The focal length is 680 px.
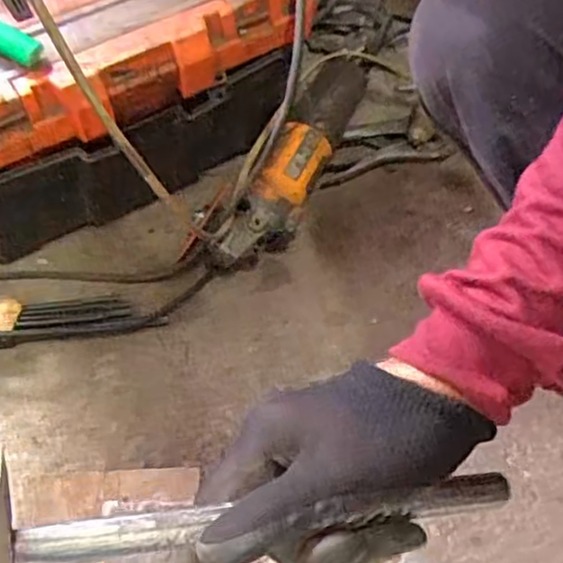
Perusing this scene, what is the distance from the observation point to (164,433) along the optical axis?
24.47 inches

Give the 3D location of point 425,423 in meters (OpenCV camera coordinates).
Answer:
(0.063, 0.062, 0.301)

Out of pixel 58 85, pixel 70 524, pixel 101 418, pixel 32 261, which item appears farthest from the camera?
pixel 32 261

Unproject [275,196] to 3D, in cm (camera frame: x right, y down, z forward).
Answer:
(-0.6, -8.3, 67.0)

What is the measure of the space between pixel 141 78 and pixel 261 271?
0.771ft

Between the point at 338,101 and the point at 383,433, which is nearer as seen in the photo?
the point at 383,433

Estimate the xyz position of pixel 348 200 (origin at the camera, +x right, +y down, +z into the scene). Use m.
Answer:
(0.073, -0.090, 0.765)

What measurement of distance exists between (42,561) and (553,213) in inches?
10.30

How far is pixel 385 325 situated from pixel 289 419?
1.262 ft

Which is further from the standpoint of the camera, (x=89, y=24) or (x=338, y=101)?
(x=338, y=101)

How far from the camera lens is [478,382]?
30.6cm

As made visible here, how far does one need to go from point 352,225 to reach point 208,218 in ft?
0.60

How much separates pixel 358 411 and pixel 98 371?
0.39 metres

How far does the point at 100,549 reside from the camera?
0.28 m

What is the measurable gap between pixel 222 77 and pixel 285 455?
15.54 inches

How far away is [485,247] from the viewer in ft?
1.06

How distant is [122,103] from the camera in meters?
0.57

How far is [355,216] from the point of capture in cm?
75.7

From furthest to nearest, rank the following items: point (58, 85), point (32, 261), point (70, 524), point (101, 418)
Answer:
point (32, 261) → point (101, 418) → point (58, 85) → point (70, 524)

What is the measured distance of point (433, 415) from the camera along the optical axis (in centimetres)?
30.2

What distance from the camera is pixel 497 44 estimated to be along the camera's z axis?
37.8 centimetres

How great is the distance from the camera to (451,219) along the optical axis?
763 millimetres
